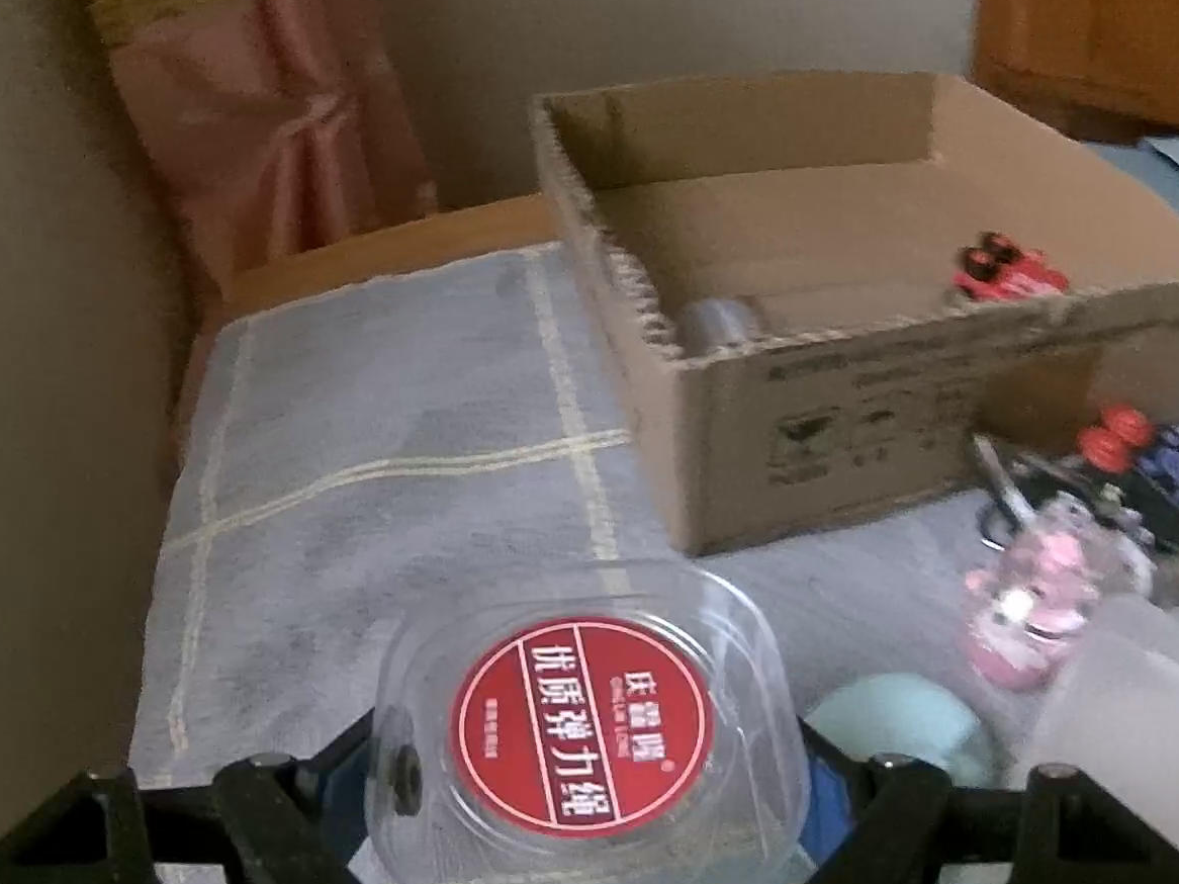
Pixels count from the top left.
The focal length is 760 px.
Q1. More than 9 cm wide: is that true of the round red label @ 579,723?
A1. no

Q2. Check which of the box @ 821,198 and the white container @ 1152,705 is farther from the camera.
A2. the box

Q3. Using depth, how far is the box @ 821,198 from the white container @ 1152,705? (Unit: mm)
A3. roughly 310 mm

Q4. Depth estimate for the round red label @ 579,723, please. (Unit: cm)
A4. roughly 12.3 cm

